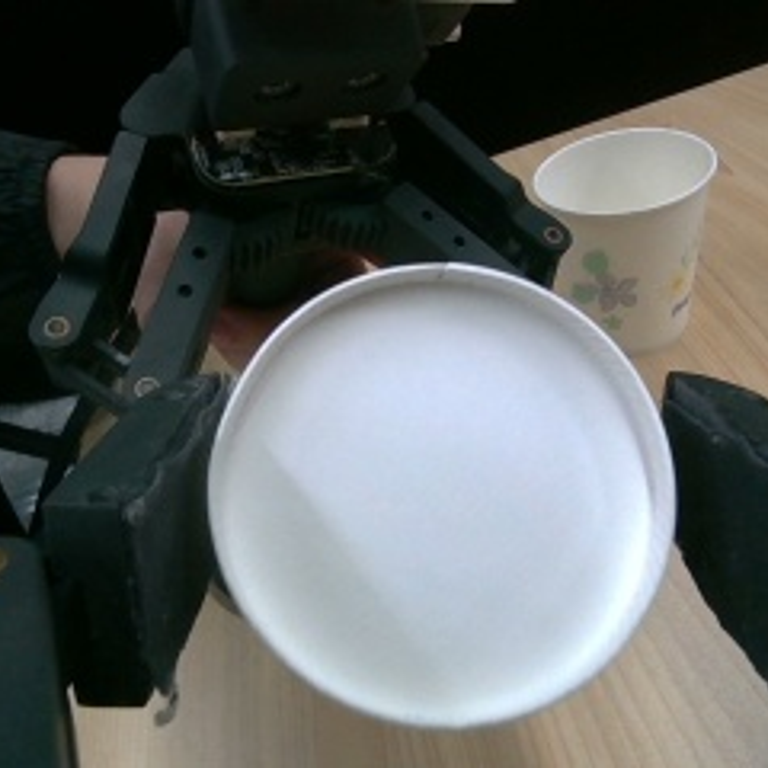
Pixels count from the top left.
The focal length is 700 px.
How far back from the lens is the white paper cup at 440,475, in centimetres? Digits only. 8.6
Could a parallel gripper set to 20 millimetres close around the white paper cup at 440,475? No
